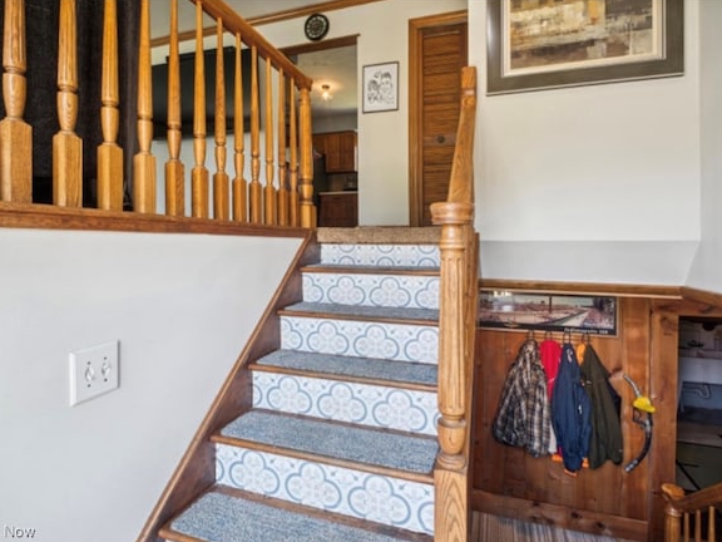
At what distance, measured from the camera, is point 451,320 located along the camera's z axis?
3.64ft

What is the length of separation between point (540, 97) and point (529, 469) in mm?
2695

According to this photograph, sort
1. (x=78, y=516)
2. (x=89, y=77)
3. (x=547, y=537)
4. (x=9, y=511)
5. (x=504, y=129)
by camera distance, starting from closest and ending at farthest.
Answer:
1. (x=9, y=511)
2. (x=78, y=516)
3. (x=89, y=77)
4. (x=504, y=129)
5. (x=547, y=537)

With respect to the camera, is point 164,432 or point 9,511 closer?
point 9,511

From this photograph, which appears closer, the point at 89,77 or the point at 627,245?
the point at 89,77

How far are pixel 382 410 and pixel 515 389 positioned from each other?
79.6 inches

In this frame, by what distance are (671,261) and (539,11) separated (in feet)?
4.95

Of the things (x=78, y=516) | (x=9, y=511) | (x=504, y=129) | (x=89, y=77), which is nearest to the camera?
(x=9, y=511)

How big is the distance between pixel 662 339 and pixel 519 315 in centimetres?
95

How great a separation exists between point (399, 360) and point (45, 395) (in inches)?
46.8

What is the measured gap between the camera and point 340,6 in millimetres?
3552

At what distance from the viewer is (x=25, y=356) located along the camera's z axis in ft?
2.78

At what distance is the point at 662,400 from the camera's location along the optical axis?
9.45 ft

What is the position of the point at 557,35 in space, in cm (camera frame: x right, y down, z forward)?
(104, -125, 216)

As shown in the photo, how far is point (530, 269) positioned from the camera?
8.01 ft

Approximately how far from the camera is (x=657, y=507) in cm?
290

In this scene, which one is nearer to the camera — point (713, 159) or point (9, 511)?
point (9, 511)

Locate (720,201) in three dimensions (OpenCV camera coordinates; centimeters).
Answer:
(162, -31, 183)

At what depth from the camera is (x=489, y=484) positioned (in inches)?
128

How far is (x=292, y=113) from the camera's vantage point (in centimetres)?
225

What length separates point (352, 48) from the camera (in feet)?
13.6

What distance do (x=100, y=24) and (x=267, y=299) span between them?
1.11 metres

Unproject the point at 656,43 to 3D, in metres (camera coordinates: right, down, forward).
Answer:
(1.47, -1.13, 2.02)
